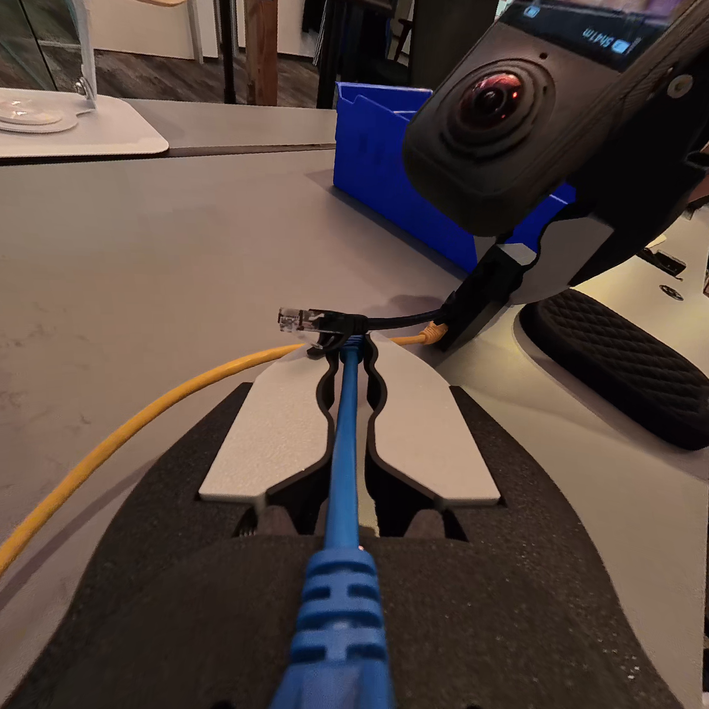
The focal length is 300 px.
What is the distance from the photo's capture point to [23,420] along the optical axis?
14.6 centimetres

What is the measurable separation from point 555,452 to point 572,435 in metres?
0.03

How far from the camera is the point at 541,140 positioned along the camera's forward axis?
0.07 meters

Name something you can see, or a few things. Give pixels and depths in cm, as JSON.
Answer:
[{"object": "blue plastic bin", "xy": [387, 168], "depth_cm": 33.4}, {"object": "broad grey desk", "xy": [192, 237], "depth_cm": 26.3}]

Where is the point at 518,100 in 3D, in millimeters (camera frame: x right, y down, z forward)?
(41, -64, 74)

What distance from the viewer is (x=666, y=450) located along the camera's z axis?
0.799 feet

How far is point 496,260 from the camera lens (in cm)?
19.2

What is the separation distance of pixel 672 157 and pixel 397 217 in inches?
11.06

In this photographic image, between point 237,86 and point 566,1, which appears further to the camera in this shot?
point 237,86

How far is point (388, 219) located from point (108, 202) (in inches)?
11.25

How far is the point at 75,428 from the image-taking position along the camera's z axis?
0.15 meters

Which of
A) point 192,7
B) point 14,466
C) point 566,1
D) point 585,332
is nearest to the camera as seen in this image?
point 566,1

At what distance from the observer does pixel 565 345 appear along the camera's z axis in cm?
27.1

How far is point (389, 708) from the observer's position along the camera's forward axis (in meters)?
0.04

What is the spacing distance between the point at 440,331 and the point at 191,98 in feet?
10.91

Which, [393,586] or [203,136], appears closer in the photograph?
[393,586]

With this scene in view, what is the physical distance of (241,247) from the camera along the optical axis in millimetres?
271

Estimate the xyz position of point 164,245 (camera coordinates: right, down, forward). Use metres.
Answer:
(-0.159, -0.091, 0.249)
